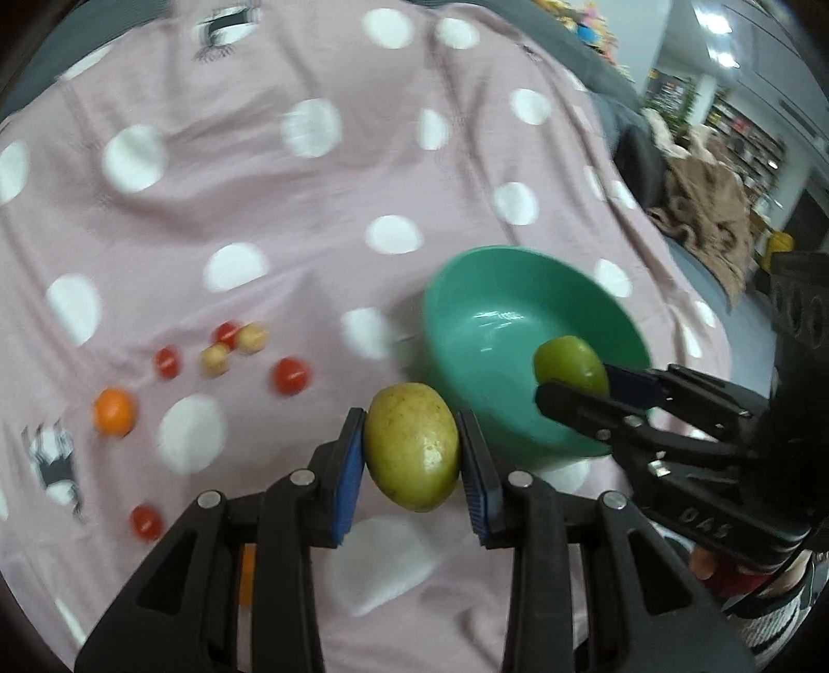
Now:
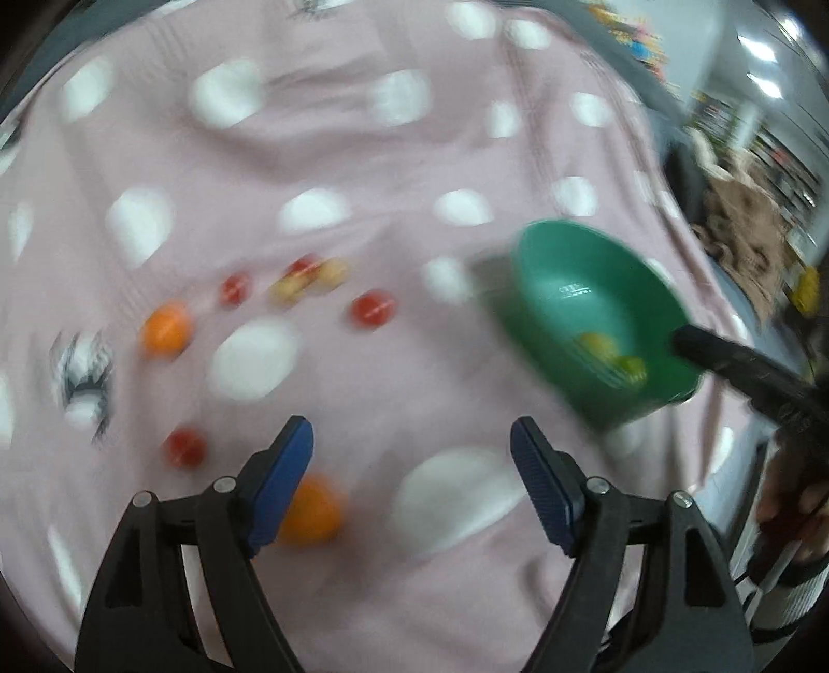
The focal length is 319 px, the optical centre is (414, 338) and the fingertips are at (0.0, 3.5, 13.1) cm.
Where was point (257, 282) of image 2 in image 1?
[186, 354]
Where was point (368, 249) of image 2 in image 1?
[288, 304]
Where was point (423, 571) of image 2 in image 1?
[357, 626]
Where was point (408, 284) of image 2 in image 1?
[327, 341]
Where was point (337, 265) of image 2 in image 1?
[257, 328]
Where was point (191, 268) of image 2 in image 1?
[126, 345]
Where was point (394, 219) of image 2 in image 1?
[316, 264]
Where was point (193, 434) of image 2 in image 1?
[151, 507]
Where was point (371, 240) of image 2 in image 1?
[291, 293]
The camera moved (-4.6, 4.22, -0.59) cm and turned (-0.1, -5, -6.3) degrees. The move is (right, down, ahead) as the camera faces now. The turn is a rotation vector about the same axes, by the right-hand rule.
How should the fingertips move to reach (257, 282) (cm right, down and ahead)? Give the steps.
Same point in image 1: (186, 354)
Lens distortion: significant, but it mostly cancels in the depth
With the camera's turn undone = (186, 354) rotated by (0.1, 5, 6.3) degrees = (225, 330)
Shift in y = 330 - 282 = 48 px
Pixels from centre = 330 - 338 = -8 px
Depth = (focal length * move down - pixels from centre * move ahead) / shift = (319 * 4.22 - (-8) * (-0.59)) / 48 = (1346.18 - 4.72) / 48 = 1341.46 / 48 = 27.9 cm
Right of the camera: about -15.3 cm
Down from the camera: about -5.4 cm
From the fingertips = (right, down, depth) - fingertips = (-15.3, -5.4, 27.9) - (0.0, 3.5, 13.1) = (-15.3, -8.9, 14.8) cm
Between the fingers? no
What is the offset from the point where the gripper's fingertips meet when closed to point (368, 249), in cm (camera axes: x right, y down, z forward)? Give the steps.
Same point in image 1: (288, 304)
Lens distortion: too large to triangulate
Depth by eye: about 30.5 cm
Right of the camera: about -4.6 cm
Down from the camera: about -8.9 cm
From the fingertips = (right, down, depth) - fingertips = (-4.6, -8.9, 30.5) - (0.0, 3.5, 13.1) = (-4.6, -12.4, 17.4) cm
Between the fingers? no
